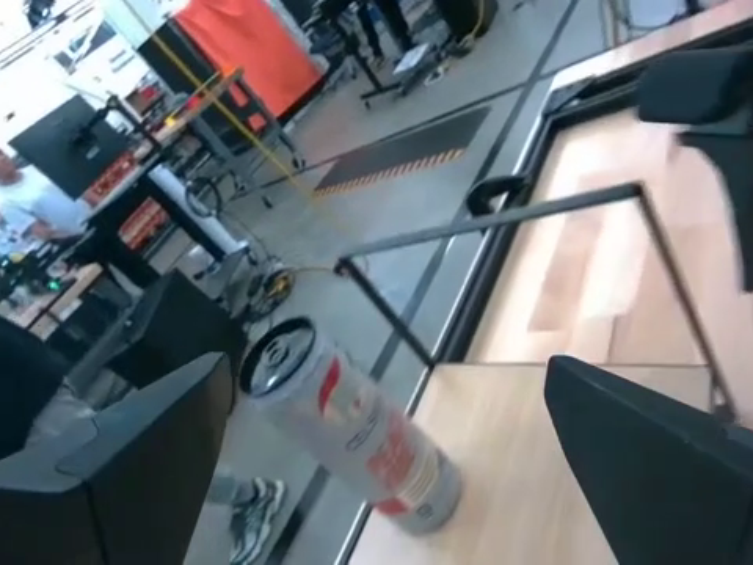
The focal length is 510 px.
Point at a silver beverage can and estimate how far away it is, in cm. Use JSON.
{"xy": [312, 393], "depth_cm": 25.6}
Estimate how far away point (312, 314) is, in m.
2.645
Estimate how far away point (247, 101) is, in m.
4.511
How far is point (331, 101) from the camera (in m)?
5.790
